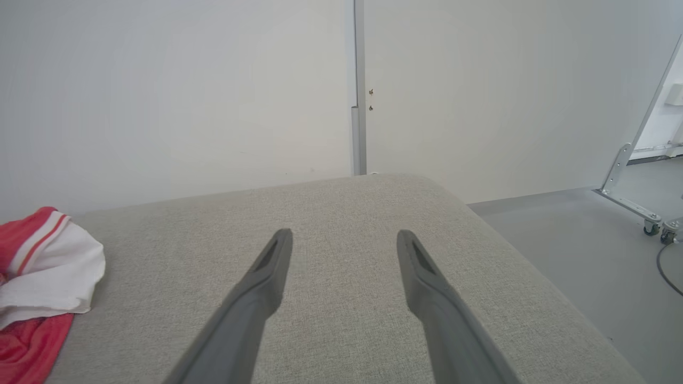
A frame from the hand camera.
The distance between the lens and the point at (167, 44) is 50.4 centimetres.
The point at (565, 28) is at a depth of 70.5 centimetres.
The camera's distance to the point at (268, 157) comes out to 64.5 centimetres.
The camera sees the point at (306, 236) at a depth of 34.0 centimetres.
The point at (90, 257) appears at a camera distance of 28.2 centimetres.
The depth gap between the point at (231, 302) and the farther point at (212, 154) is 53.9 centimetres.
